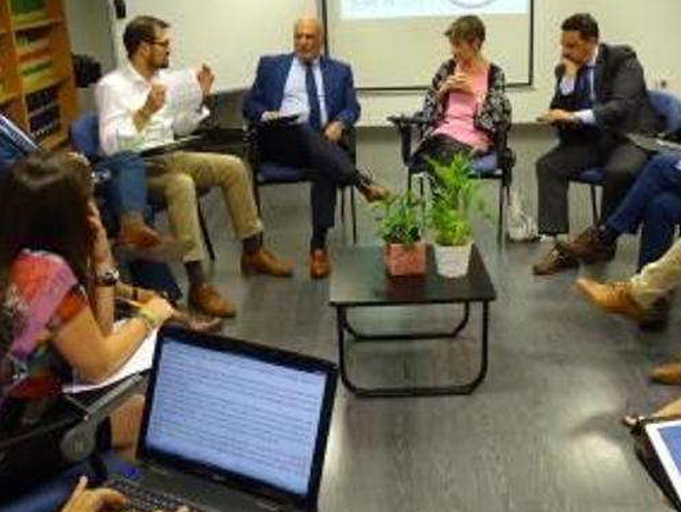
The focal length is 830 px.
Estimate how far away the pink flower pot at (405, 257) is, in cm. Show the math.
Edge pixels: (383, 258), (426, 259)
True size: about 14.8 cm
Apparent size = sqrt((426 - 383)^2 + (259 - 258)^2) = 43 px
Depth = focal length * true size / apparent size = 830 * 14.8 / 43 = 285.7 cm
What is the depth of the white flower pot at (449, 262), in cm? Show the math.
Edge pixels: (432, 252), (472, 252)
True size: about 13.4 cm
Apparent size = 472 - 432 = 40 px
Depth = focal length * true size / apparent size = 830 * 13.4 / 40 = 278.1 cm
